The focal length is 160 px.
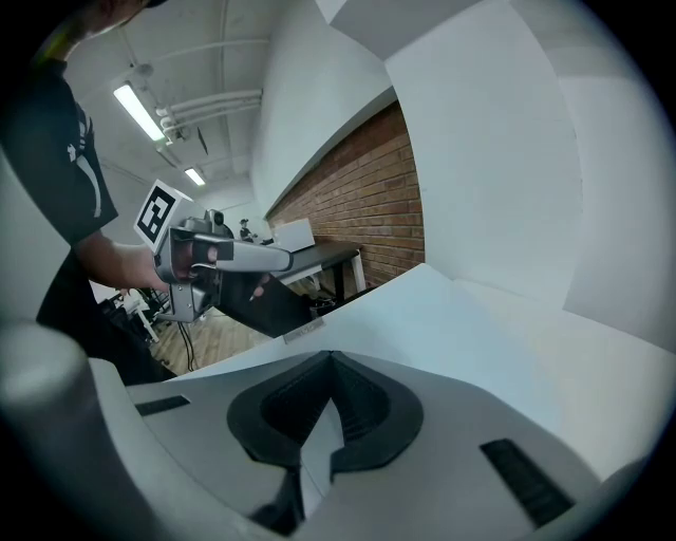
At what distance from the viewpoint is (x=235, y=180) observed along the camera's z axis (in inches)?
151.91

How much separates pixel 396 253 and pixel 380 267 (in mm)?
191

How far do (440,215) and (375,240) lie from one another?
1.904 ft

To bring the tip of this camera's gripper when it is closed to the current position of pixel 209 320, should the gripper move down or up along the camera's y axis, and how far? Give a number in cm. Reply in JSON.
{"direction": "down", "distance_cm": 69.5}

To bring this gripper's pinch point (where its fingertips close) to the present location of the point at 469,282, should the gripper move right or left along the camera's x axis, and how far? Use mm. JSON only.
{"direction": "right", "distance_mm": 381}

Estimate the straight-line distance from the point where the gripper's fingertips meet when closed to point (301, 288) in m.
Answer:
2.602

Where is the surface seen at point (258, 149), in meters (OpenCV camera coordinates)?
(-1.312, -2.069, 2.168)

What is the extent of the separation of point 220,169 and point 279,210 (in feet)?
8.035

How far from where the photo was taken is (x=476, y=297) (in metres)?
0.314

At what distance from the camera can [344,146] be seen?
0.838 metres

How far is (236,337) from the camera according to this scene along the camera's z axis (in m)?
1.583

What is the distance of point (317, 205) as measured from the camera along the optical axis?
1472mm

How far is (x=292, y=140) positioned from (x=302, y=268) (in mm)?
1107

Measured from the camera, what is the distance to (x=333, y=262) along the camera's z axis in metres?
0.967

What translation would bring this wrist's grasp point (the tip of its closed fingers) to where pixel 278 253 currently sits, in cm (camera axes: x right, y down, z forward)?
(-5.3, -7.2, 5.4)

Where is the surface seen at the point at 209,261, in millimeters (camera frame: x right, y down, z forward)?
(-136, -11, 147)

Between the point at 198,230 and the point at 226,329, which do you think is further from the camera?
the point at 226,329

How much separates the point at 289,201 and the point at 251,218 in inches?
121.03

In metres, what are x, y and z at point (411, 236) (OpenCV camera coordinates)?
(0.370, -0.173, 0.731)

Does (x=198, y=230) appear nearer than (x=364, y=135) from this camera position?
Yes

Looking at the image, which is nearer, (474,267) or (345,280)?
(474,267)

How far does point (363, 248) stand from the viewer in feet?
3.627

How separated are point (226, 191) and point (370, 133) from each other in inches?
193.94

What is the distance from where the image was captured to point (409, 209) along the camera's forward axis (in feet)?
2.240

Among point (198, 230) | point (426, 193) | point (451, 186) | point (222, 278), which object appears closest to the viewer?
point (198, 230)

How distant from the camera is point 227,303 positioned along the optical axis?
201 millimetres

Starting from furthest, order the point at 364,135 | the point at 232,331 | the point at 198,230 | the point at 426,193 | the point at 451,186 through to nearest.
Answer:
the point at 232,331, the point at 364,135, the point at 426,193, the point at 451,186, the point at 198,230
